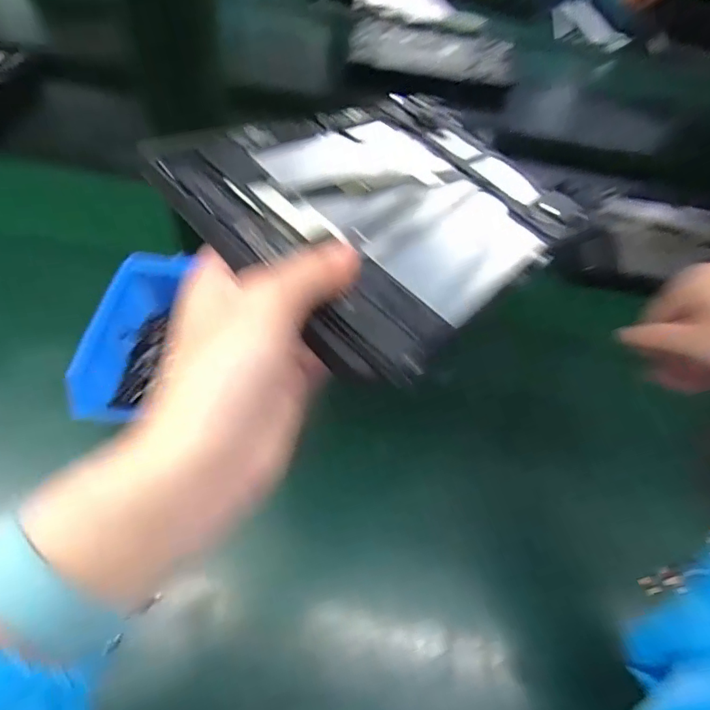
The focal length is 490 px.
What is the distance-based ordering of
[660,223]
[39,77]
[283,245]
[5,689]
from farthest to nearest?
[39,77] → [660,223] → [283,245] → [5,689]

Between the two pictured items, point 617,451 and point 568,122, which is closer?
point 617,451

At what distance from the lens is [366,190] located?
0.868 ft

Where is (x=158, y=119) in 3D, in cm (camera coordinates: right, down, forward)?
(-42.9, -51.3, 105.7)

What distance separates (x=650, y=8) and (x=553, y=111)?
0.230 meters

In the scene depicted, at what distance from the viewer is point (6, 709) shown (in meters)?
0.132

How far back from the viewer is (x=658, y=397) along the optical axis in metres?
0.373

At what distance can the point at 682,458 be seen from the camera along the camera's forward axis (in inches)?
14.31

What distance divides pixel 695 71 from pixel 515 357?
708 millimetres

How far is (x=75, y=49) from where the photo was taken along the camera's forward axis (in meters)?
0.965

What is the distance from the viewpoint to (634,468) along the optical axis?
1.280ft

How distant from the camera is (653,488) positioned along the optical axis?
380 millimetres

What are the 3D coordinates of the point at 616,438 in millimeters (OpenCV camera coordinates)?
(208, 67, 401)

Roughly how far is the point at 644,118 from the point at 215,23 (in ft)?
2.800

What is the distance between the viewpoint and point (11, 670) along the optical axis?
132 millimetres

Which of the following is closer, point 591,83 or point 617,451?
point 617,451

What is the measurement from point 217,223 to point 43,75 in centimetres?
65.3

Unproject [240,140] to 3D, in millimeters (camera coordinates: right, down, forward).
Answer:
(-59, -110, 250)

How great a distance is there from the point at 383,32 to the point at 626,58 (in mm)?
464

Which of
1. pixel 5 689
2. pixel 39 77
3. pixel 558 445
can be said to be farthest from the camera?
pixel 39 77

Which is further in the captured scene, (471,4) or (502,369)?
(471,4)

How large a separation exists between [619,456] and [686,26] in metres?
0.795

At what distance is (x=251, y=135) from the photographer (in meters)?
0.254
